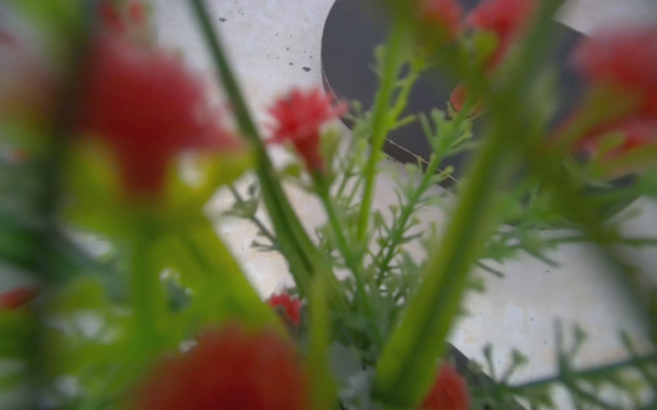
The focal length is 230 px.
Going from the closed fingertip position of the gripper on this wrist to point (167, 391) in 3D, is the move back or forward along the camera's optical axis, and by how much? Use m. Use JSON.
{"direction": "back", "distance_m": 0.058}

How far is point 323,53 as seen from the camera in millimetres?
157

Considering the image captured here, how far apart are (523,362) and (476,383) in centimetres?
11.6

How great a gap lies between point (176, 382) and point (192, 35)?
0.767 feet

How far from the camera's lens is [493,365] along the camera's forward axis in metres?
0.141

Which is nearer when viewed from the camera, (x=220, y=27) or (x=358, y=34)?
(x=358, y=34)

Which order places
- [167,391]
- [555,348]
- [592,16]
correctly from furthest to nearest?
1. [592,16]
2. [555,348]
3. [167,391]

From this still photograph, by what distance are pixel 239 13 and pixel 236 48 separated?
1.12 inches

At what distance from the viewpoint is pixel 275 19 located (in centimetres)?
18.2

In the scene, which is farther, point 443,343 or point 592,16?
point 592,16

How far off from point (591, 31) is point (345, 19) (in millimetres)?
179

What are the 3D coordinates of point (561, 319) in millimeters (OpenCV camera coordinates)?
(152, 61, 146)

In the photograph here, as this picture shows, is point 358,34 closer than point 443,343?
No

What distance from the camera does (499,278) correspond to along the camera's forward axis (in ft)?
0.497

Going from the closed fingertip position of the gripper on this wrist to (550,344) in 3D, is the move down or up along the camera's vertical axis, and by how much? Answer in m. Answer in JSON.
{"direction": "down", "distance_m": 0.025}

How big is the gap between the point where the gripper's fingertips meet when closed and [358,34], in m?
0.180

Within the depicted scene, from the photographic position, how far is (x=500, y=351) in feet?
0.482

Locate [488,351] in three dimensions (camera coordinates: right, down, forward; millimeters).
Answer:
(106, 80, 147)

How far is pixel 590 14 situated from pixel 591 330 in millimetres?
210

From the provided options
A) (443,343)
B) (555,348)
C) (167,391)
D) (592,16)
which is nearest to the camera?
(167,391)

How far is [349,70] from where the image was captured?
15.5 centimetres

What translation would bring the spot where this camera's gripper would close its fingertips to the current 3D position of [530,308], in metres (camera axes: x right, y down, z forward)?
(0.133, 0.005, 0.053)

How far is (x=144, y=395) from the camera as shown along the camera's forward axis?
0.121 ft

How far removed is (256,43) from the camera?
0.594 ft

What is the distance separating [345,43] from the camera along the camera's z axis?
6.20 inches

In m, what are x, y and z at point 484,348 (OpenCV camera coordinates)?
(0.103, 0.079, 0.147)
